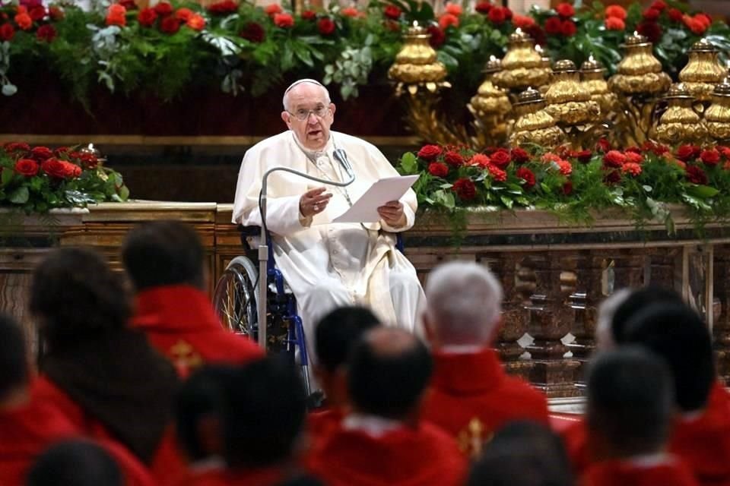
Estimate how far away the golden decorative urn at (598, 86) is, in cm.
2134.4
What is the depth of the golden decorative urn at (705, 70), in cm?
2095.3
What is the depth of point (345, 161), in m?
16.297
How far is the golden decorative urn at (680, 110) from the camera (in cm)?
2048.4
